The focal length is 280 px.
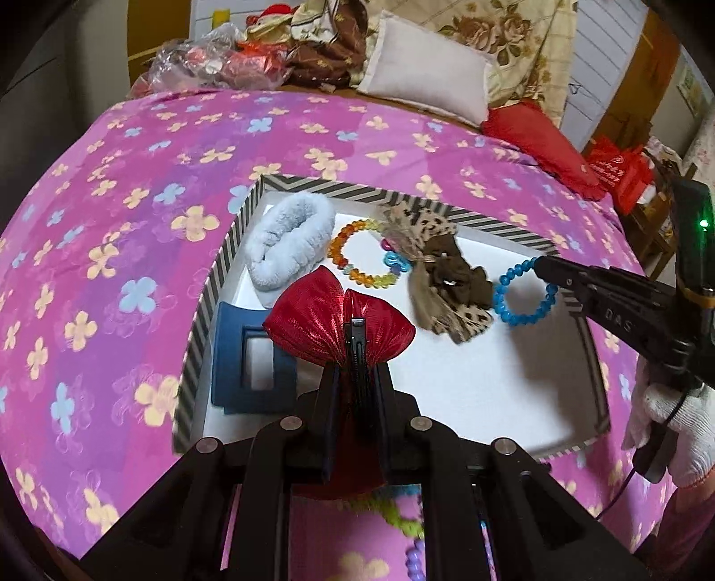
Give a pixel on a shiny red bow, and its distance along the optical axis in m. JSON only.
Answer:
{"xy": [313, 322], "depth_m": 0.123}

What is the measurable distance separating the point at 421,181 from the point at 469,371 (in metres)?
0.236

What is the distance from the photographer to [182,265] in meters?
0.195

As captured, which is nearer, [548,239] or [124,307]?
[124,307]

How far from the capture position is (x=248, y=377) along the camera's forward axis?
5.76 inches

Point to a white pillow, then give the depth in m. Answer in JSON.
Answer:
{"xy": [429, 76], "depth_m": 0.575}

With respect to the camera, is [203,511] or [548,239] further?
[548,239]

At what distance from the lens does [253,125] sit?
0.343 metres

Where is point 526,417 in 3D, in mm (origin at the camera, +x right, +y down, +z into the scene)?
(139, 97, 181)

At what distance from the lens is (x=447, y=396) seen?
18.1cm

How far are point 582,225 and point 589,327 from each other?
1.176 feet

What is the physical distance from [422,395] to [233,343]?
0.128 m

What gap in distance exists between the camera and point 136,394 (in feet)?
0.447

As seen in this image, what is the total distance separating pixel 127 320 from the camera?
0.525 ft

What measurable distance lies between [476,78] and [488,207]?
672mm

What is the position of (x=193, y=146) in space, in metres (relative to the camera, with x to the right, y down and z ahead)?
(-0.234, -0.219, 0.294)

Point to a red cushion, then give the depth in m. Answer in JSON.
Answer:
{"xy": [541, 148], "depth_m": 0.528}

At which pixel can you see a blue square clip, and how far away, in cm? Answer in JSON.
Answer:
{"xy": [253, 362], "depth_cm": 15.5}

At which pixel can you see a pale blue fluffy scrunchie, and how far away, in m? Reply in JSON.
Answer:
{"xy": [288, 248], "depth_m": 0.168}

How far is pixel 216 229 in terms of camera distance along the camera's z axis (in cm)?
22.1

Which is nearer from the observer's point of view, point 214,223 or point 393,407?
point 393,407

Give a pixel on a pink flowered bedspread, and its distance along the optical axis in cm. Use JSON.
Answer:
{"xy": [134, 250], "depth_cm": 19.1}

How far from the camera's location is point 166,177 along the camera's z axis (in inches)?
9.91
